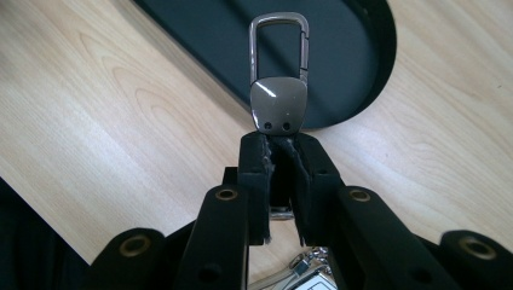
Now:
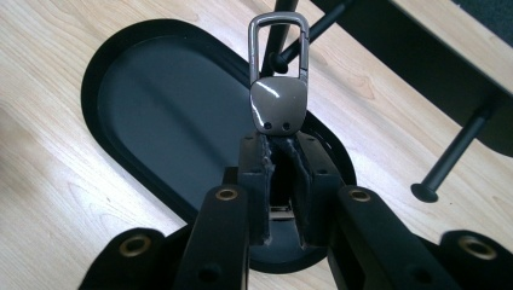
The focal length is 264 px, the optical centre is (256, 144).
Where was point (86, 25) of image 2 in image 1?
out of view
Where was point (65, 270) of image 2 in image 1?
[77, 120]
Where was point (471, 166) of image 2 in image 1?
out of view
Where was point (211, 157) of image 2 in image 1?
[233, 16]
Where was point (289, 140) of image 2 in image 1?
on the gripper
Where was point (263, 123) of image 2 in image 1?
moved
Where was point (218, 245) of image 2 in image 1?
on the gripper
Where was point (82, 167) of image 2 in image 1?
[95, 17]
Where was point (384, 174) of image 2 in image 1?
[425, 49]
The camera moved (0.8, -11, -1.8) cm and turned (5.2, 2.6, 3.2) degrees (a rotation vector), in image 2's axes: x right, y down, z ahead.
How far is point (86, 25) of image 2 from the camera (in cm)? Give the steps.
Match in image 1: out of view, so can't triangulate
Estimated depth ~ 28.4 cm
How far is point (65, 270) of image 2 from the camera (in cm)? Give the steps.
Match in image 1: (77, 120)
Lens distortion: small
With the camera's turn undone = (77, 120) rotated by (-5.2, -2.6, -3.2) degrees = (59, 154)
Disparity in y = 154 - 270 = -116 px
Pixels from centre = 154 - 144 = 10 px
Depth = (focal length * move down - pixels from centre * move ahead) / disparity = (264 * (-11) - 10 * (-1.8)) / (-116) = (-2904 - (-18)) / (-116) = -2886 / (-116) = 24.9 cm
